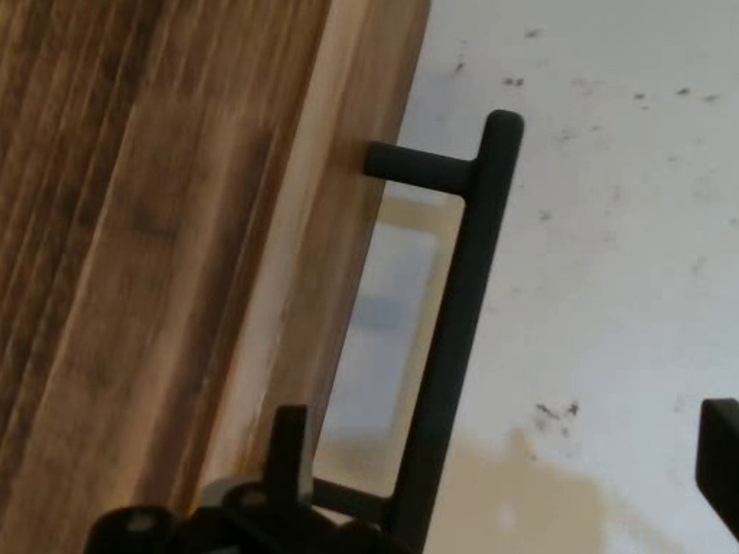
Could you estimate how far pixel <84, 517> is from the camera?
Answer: The distance from the camera to pixel <84, 517> is 9.9 inches.
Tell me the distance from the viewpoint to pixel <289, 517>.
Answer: Measured from the camera, pixel <289, 517> is 4.7 inches away.
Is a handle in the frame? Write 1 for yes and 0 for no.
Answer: 1
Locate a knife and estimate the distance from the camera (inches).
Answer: I can't tell, because I don't see any knife.
